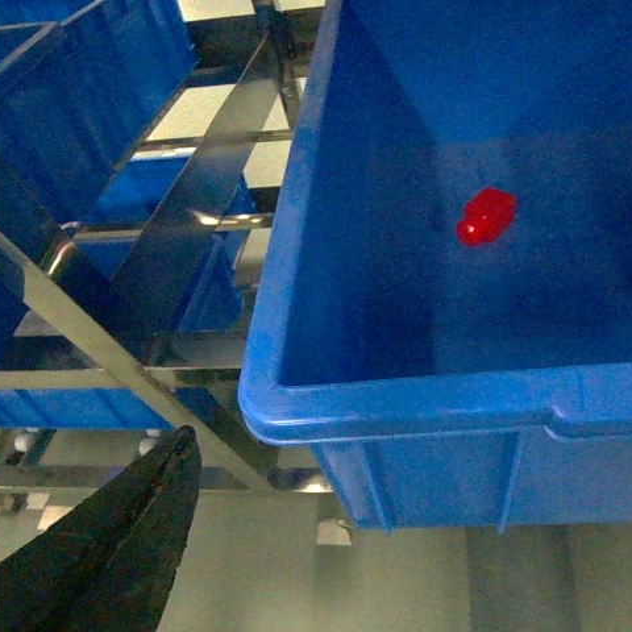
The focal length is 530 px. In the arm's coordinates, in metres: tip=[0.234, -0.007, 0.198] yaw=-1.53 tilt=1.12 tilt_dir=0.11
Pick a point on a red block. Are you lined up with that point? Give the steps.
Red block: pixel (483, 215)
Going straight down, the gripper lands at: (439, 603)
Error right in the image ≈ 0.058 m
Error up in the image ≈ 0.326 m
Image right, in the arm's axes = (cos(yaw), sin(yaw)) = (cos(-1.53), sin(-1.53)) = (0.041, -0.999)
Image up, in the arm's axes = (-sin(yaw), cos(yaw)) = (0.999, 0.041)
Move = error right × image right + error up × image up = 0.058 × (0.041, -0.999) + 0.326 × (0.999, 0.041) = (0.328, -0.045) m
Target = tip + move = (0.234, -0.007) + (0.328, -0.045) = (0.562, -0.052) m
Distance to move = √(0.328² + (-0.045)²) = 0.331 m
Lined up (within 0.02 m)? 0.331 ≥ 0.02, so no
